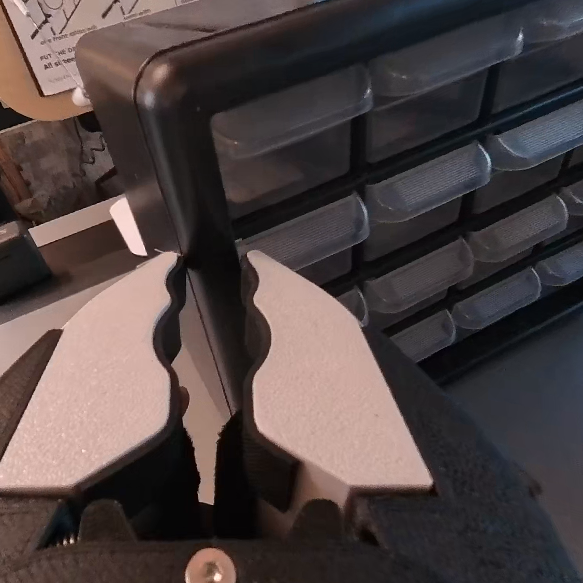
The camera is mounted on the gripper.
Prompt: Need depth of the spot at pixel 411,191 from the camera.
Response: 173 millimetres

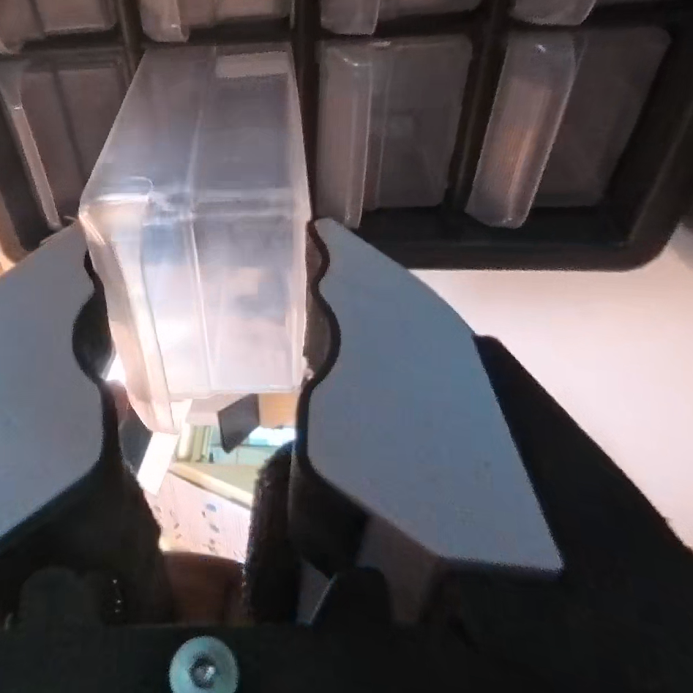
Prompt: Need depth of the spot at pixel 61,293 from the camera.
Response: 92 millimetres

